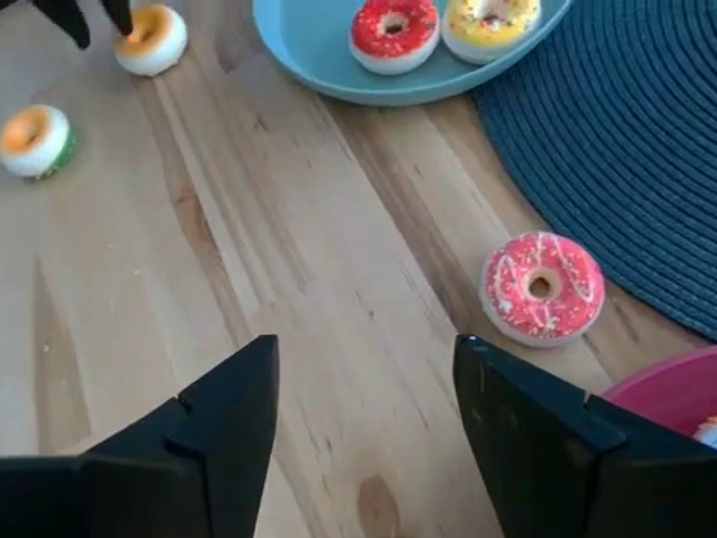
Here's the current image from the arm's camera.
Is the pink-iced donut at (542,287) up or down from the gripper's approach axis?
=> You'd move down.
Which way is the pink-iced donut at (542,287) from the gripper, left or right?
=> Right, I think.
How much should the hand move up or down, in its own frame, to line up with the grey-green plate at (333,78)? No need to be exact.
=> It's 6 centimetres up.
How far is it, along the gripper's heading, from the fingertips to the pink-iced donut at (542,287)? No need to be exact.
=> 9 centimetres from the fingertips.
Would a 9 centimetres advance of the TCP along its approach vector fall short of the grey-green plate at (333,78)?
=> yes
